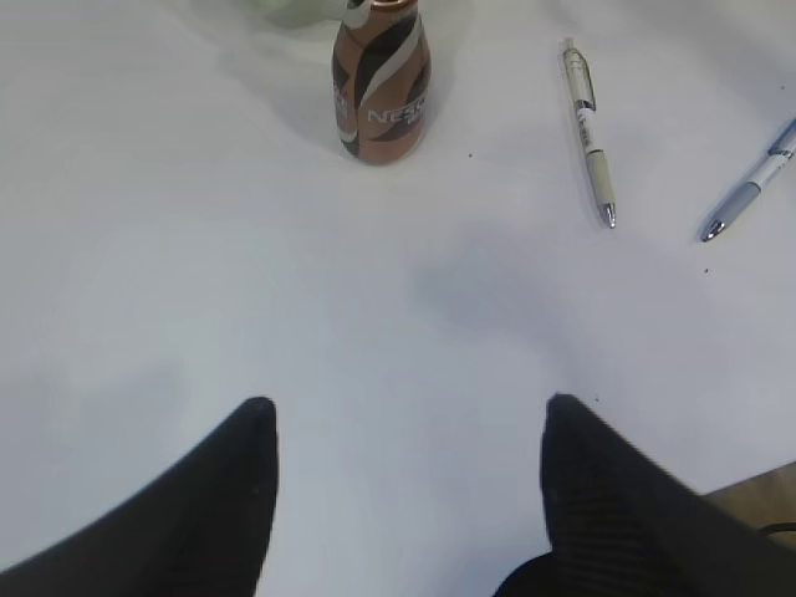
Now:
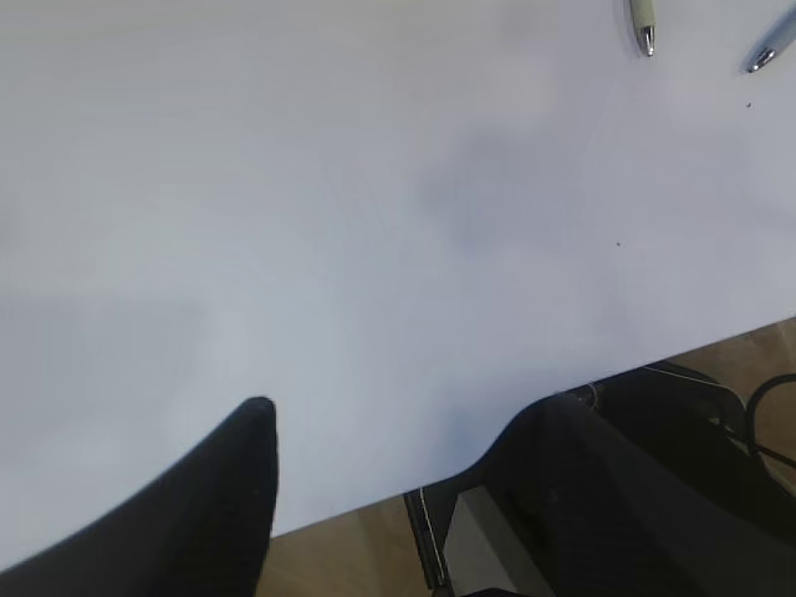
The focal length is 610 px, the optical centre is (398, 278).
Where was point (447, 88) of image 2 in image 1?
[431, 256]
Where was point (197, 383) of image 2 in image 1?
hidden
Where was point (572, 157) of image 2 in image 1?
[548, 317]
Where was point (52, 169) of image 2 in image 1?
[62, 333]
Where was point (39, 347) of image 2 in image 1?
[31, 510]
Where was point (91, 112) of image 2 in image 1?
[103, 280]
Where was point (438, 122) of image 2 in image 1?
[424, 286]
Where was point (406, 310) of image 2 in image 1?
[395, 467]
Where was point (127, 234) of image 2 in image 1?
[127, 395]
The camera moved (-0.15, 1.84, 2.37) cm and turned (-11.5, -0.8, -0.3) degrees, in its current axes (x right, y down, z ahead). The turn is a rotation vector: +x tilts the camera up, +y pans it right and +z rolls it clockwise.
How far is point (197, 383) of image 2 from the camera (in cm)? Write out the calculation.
Match in image 1: hidden, so can't triangulate
Depth by eye ≈ 33.9 cm
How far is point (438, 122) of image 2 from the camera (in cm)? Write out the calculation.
Match in image 1: (424, 286)
Lens distortion: small
Corrected for the turn = (424, 286) rotated by (11.5, 0.8, 0.3) degrees = (433, 162)
Parallax in y = 162 - 122 = 40 px
Pixels from centre = 162 - 278 = -116 px
Depth = (focal length · move down - pixels from centre · move ahead) / parallax = (610 · 1.84 - (-116) · 2.37) / 40 = (1122.4 - (-274.92)) / 40 = 1397.32 / 40 = 34.9 cm
